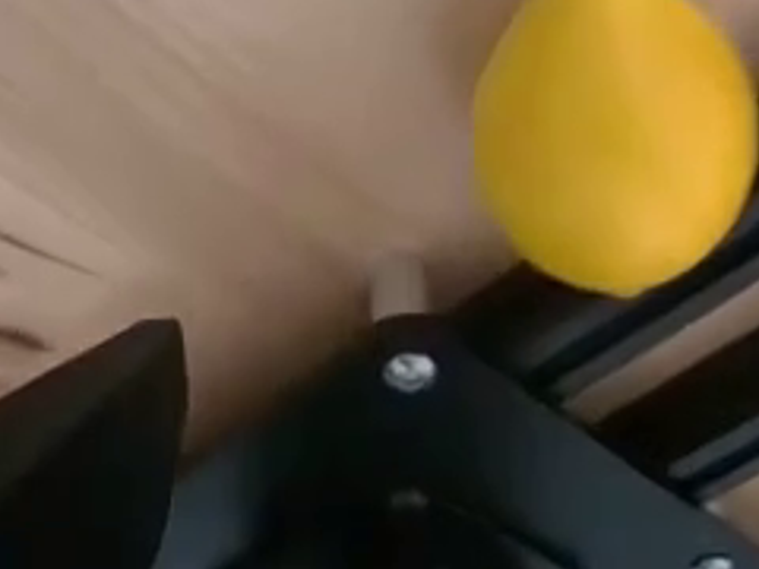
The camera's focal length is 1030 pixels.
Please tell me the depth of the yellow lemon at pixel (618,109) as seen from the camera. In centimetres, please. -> The depth is 14.8 cm.
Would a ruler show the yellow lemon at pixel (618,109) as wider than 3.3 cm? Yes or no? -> yes
